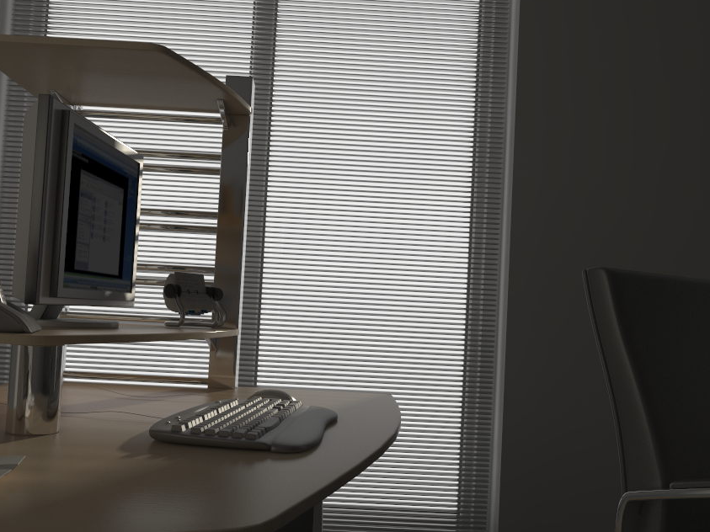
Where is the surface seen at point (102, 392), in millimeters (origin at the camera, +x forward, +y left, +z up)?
(1714, 587, -294)

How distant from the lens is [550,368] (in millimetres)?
2855

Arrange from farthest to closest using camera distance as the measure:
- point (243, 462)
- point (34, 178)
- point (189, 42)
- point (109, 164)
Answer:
1. point (189, 42)
2. point (109, 164)
3. point (34, 178)
4. point (243, 462)

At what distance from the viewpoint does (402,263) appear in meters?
2.92

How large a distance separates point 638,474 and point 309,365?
192cm

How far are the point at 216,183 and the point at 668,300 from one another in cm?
194

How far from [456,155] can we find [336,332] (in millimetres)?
839

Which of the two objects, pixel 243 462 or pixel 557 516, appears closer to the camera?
pixel 243 462

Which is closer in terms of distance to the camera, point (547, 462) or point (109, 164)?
point (109, 164)

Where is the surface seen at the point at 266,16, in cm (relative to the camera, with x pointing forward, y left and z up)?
(298, 35, 99)

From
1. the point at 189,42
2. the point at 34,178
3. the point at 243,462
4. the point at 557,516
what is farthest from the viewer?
the point at 189,42

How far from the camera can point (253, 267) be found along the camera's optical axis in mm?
2883

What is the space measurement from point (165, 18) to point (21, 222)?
185cm

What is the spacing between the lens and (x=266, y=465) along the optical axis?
1.02 m

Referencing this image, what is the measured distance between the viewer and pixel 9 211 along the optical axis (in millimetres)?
2930

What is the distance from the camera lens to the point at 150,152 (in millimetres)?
2001

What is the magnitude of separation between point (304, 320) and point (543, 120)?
120cm

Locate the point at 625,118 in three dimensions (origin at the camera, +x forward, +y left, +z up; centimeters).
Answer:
(293, -104, 57)

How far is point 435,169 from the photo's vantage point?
9.64 feet

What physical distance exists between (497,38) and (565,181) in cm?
64

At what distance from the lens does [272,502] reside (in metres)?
0.83

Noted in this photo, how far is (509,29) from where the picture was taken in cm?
307

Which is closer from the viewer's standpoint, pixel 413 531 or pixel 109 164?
pixel 109 164
